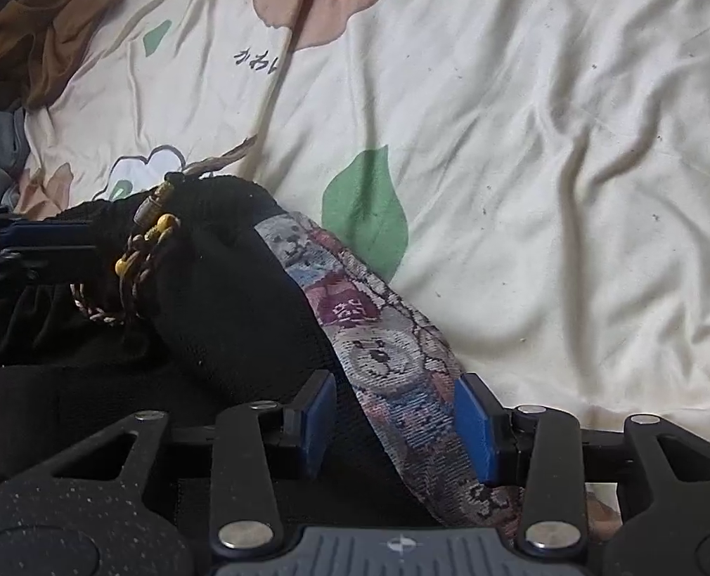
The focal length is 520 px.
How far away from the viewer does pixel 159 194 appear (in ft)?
0.881

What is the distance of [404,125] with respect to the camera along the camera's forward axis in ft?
0.912

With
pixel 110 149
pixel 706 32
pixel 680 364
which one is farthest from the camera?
pixel 110 149

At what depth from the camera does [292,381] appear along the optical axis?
201 millimetres

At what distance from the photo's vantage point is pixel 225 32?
40.4cm

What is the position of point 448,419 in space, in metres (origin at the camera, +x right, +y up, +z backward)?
(0.032, -0.047, -0.178)

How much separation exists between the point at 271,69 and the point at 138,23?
287 millimetres

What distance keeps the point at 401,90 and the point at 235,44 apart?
7.12 inches

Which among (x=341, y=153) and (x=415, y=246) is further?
(x=341, y=153)

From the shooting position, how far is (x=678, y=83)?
0.678ft

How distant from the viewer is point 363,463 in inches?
7.04

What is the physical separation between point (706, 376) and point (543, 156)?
0.127 m

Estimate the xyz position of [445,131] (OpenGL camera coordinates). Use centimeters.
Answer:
(4.7, 8.2, -26.4)

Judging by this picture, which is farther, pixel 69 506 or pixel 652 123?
pixel 652 123

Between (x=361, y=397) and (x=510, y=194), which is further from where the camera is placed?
(x=510, y=194)

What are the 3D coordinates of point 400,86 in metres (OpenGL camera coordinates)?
(0.025, 0.117, -0.289)

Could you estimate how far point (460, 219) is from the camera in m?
0.248

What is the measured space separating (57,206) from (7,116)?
0.748 feet

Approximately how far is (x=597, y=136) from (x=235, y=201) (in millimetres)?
183

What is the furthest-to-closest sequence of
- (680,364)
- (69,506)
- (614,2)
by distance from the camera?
(614,2), (680,364), (69,506)

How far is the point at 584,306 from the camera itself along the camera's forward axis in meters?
0.206

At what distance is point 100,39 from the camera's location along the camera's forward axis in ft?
1.767

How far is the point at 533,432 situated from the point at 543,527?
0.037 metres
